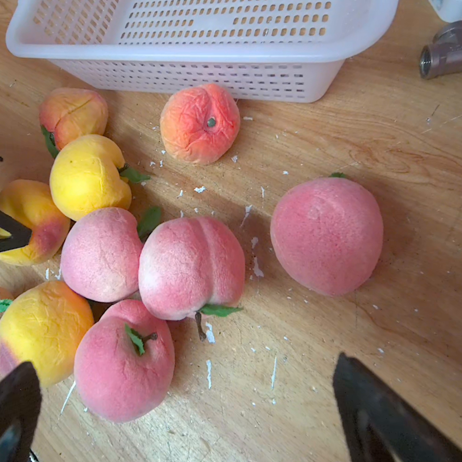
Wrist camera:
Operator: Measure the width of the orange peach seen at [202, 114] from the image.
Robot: 0.070 m
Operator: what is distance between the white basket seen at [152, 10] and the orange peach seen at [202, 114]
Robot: 0.230 m
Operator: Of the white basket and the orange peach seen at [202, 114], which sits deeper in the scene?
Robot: The white basket
